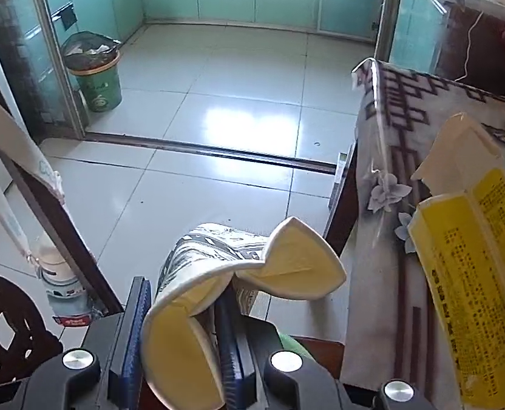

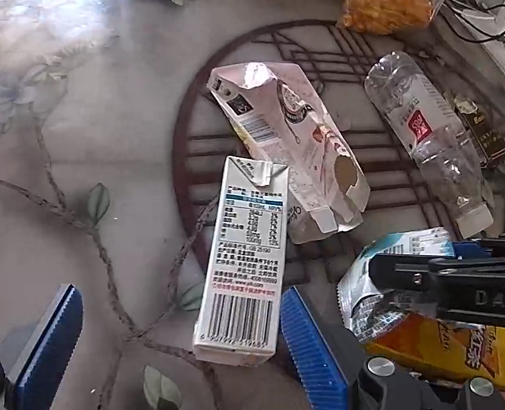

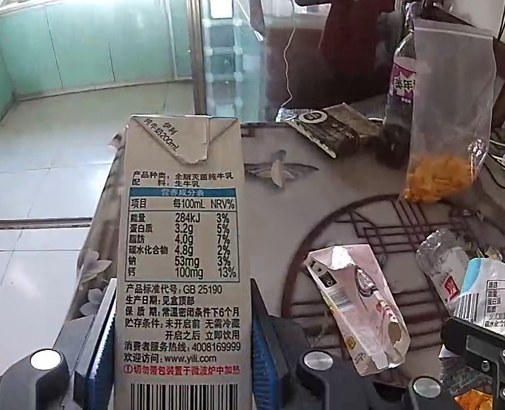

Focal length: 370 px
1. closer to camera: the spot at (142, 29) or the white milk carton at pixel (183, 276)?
the white milk carton at pixel (183, 276)
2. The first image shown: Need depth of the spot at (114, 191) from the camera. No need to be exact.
about 5 feet
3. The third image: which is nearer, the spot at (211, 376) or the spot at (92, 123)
the spot at (211, 376)
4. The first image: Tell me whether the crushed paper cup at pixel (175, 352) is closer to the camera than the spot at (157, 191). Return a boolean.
true
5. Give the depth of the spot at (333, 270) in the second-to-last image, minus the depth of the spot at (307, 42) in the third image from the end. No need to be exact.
-7 feet
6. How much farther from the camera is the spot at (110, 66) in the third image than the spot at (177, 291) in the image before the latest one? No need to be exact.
7 feet
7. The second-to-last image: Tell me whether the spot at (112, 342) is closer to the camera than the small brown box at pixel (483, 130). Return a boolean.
true
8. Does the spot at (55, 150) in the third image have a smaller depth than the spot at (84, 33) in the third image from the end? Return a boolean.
false
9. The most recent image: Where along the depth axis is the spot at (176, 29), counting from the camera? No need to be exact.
about 7 feet
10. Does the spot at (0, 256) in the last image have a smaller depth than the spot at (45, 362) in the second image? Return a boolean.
false
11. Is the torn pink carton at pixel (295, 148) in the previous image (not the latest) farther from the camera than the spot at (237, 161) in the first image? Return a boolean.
false
